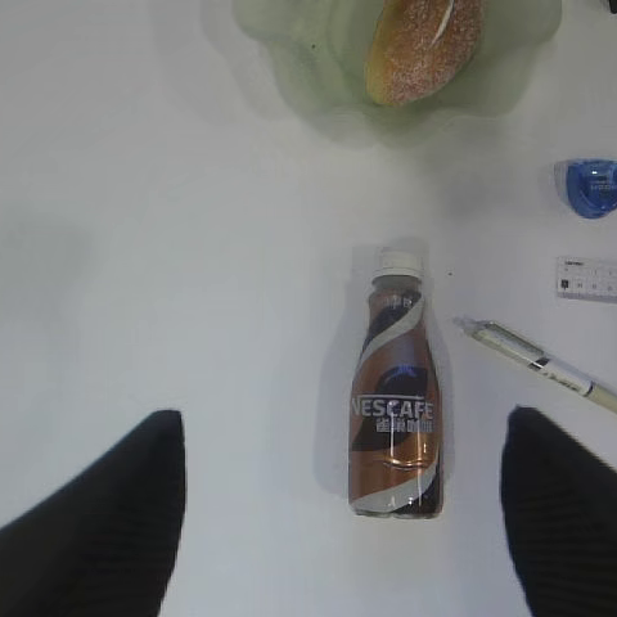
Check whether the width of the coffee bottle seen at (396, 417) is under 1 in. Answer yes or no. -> No.
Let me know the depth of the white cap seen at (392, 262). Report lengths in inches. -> Around 16.2 in.
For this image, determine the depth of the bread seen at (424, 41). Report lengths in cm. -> Around 41.0 cm.
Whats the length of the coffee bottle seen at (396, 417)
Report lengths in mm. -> Around 163 mm.
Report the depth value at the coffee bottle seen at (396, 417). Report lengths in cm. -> Around 37.1 cm.
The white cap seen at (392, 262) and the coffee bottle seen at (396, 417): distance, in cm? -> Around 10.1 cm.
